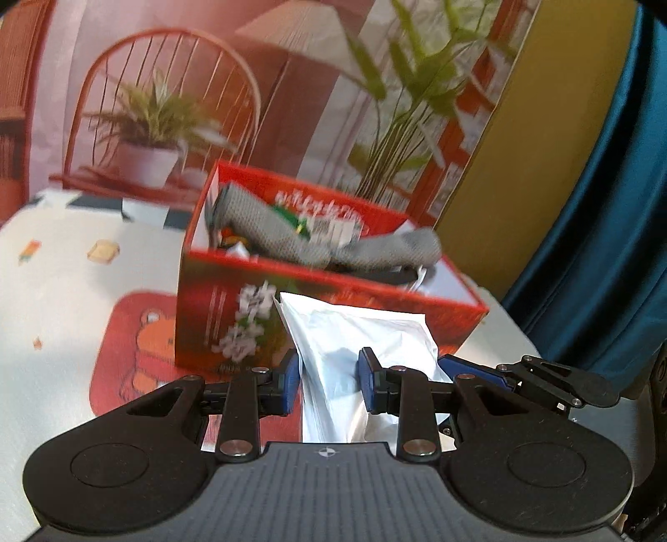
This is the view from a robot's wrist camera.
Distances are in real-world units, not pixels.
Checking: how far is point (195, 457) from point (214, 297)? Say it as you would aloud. Seven inches.
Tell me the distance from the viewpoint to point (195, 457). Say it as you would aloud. Two inches.
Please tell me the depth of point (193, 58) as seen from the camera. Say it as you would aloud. Seventeen inches.
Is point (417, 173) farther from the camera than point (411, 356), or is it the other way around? Point (417, 173).
